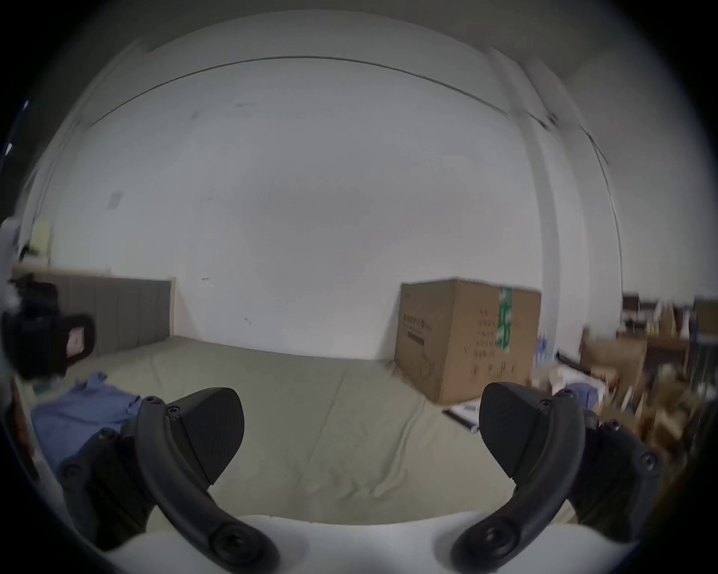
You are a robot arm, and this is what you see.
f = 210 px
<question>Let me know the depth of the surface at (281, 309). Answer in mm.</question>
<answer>About 1213 mm from the camera.</answer>
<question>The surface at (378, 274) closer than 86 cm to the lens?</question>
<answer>no</answer>
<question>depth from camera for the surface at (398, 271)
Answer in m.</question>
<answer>The camera is 1.322 m from the surface at (398, 271).</answer>
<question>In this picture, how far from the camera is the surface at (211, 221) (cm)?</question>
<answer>115.9 cm or so.</answer>
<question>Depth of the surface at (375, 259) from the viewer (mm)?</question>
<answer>The camera is 1304 mm from the surface at (375, 259).</answer>
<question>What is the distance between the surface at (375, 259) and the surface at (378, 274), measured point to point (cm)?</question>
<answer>I get 9.9 cm.</answer>
